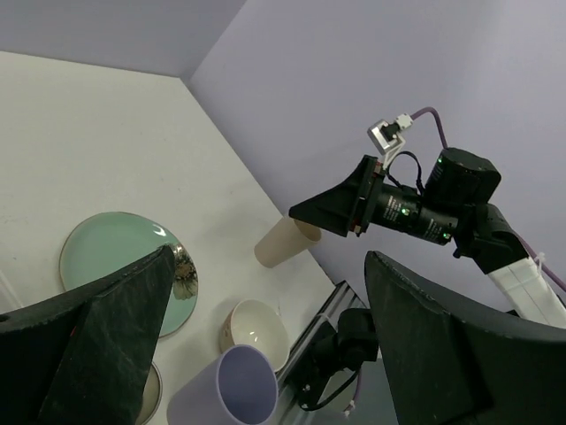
Someone sharing the camera's viewpoint is told to glance toward the plate at column 109, row 241. With 12 o'clock straight ahead, should they glance nearer 3 o'clock or 9 o'clock? Answer in JSON.
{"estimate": "9 o'clock"}
Which word, right or left, makes 'the cup at column 234, row 390 is not to the ___ of the gripper' false from the camera's view? Answer in JSON.
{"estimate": "left"}
To bring the plate at column 109, row 241 to the middle of the view, should the image content be dragged right or left? Answer in JSON.
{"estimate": "right"}
